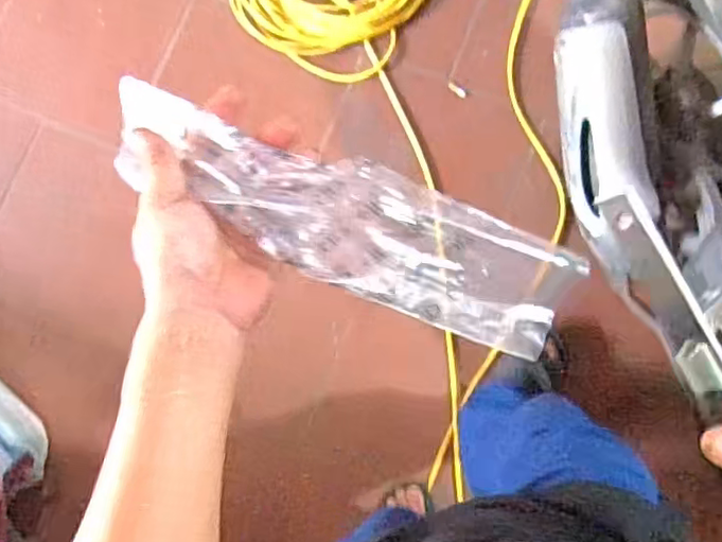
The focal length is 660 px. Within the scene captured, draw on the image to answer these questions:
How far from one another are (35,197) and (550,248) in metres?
1.377

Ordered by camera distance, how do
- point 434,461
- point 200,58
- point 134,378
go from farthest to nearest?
point 200,58, point 434,461, point 134,378

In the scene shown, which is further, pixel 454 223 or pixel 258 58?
pixel 258 58

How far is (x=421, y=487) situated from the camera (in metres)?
1.266

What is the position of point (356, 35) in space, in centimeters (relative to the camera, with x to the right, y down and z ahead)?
(-1.0, -49.5, 138.3)

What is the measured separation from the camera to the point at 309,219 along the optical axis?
15.03 inches

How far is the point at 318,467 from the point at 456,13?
96.5 centimetres

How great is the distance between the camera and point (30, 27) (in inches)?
57.49

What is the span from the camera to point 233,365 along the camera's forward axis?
15.14 inches

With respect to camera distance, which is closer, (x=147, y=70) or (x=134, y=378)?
(x=134, y=378)

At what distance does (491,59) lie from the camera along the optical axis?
1346 millimetres

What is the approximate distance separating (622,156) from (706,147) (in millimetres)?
152

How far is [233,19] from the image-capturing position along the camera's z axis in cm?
140.2

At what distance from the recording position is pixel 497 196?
1324 millimetres

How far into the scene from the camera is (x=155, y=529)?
0.341m

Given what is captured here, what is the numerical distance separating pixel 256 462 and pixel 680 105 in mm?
974

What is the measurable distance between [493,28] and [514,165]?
0.953 feet

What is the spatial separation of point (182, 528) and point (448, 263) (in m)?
0.206

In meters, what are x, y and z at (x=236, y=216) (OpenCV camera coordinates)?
(-0.075, -0.032, 0.392)

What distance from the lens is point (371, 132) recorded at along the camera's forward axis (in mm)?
1367

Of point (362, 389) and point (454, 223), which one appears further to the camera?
point (362, 389)

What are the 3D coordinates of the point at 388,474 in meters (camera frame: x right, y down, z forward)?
(0.052, 0.394, 1.284)

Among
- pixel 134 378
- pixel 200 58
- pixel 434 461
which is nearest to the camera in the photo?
pixel 134 378
